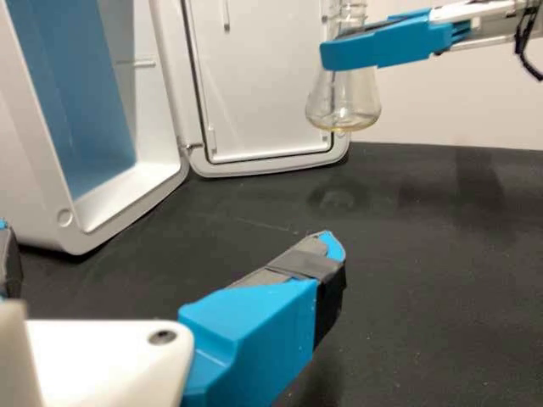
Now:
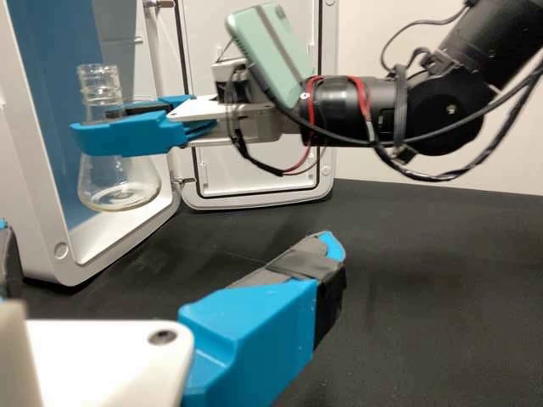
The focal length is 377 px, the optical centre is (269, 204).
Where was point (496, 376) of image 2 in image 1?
[529, 344]
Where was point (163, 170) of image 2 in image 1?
[170, 135]
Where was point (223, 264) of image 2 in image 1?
[233, 232]
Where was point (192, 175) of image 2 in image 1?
[199, 141]
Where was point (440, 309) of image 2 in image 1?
[466, 274]
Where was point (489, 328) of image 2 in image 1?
[520, 294]
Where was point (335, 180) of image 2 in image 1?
[351, 143]
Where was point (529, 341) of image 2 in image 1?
out of view
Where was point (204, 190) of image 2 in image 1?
[212, 156]
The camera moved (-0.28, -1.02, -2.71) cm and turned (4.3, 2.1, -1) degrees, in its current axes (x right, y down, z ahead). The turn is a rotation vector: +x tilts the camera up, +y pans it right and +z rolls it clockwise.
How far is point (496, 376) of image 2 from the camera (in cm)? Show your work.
Match in image 1: (529, 344)
Lens distortion: too large to triangulate
Depth by eye ≈ 32.0 cm
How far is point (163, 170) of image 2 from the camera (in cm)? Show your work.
Match in image 1: (170, 135)
Lens distortion: small
Corrected for the turn = (170, 135) rotated by (-4.3, -2.1, 1) degrees = (157, 162)
Shift in y = 162 - 170 = -8 px, too small to triangulate
Depth by eye ≈ 62.8 cm
